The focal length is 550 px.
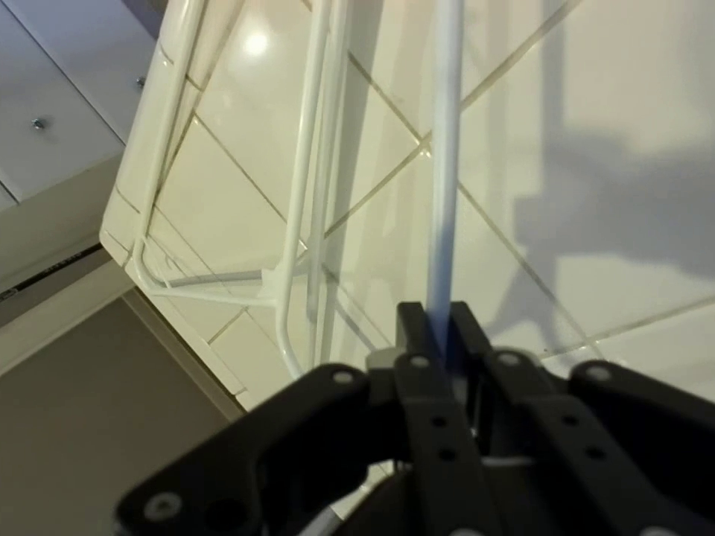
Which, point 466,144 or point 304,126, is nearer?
point 466,144

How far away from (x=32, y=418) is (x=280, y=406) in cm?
296.6

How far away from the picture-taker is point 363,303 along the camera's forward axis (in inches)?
12.77

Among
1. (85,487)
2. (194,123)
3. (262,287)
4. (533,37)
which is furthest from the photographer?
(85,487)

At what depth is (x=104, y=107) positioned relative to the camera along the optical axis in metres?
1.463

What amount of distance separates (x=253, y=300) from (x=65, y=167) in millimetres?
1181

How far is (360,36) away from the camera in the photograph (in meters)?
0.229

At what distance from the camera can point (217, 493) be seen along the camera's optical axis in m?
0.086

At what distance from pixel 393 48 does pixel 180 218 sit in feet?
0.756

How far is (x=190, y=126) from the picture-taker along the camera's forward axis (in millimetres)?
329

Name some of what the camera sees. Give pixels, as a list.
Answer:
- white hangers (447, 149)

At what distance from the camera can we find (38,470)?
2.488 m

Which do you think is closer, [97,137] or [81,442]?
[97,137]

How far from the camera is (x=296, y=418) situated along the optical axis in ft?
0.341

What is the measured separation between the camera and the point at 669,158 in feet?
0.609

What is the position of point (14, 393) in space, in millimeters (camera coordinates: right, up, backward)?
(-1635, -599, -2546)

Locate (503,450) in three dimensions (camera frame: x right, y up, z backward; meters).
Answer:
(0.032, -0.040, -0.119)

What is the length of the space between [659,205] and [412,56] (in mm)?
107
